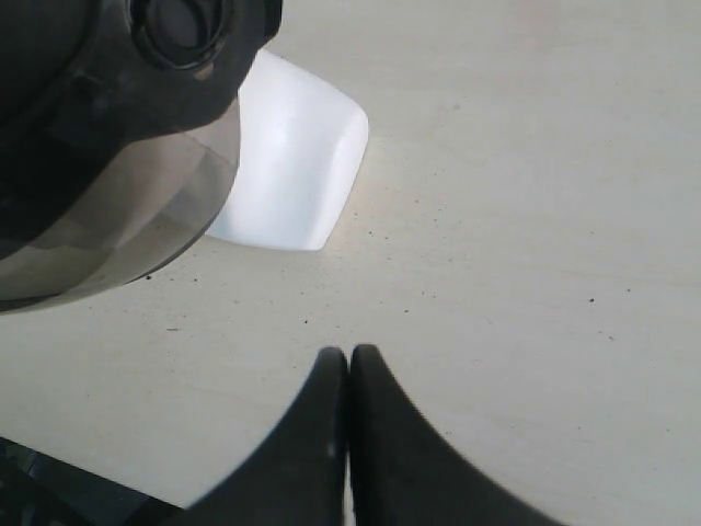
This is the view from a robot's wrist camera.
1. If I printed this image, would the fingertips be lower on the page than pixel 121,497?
no
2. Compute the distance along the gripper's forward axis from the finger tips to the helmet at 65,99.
4.1 centimeters
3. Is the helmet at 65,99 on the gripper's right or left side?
left
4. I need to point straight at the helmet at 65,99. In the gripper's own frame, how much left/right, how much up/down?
7.1 centimeters left and 5.7 centimeters up
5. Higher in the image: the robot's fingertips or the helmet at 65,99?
the helmet at 65,99
